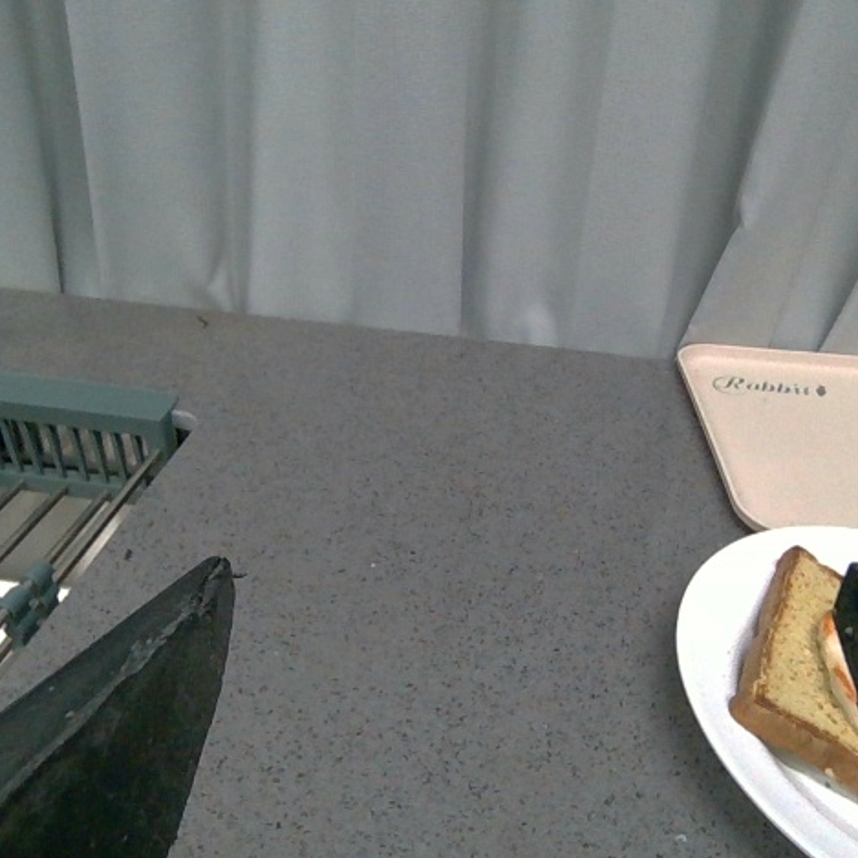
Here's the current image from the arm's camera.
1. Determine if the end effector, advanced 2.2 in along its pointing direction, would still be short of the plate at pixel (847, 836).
Yes.
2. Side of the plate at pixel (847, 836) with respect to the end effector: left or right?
Right.
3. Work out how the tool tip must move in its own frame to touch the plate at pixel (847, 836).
5.6 in to the right, 8.2 in down, 3.6 in forward.
